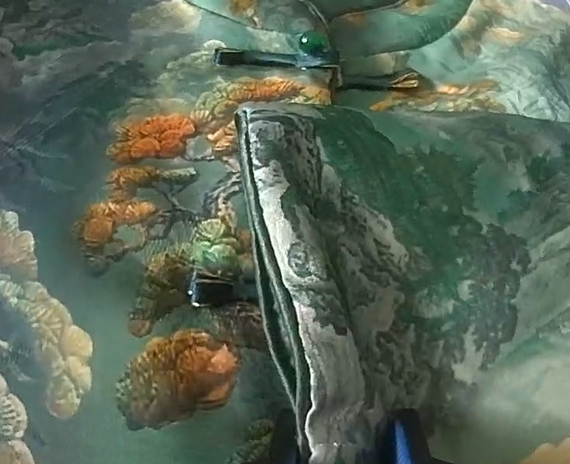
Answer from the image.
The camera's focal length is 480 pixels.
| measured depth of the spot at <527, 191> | 135 mm |
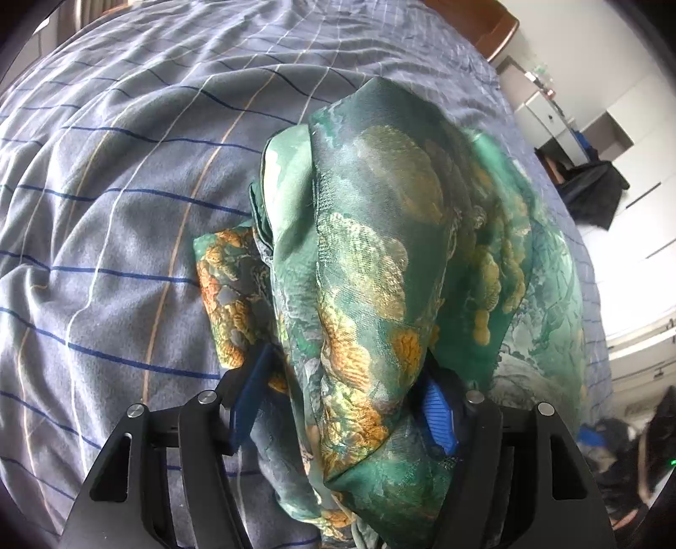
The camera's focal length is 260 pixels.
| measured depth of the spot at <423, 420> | 80 mm |
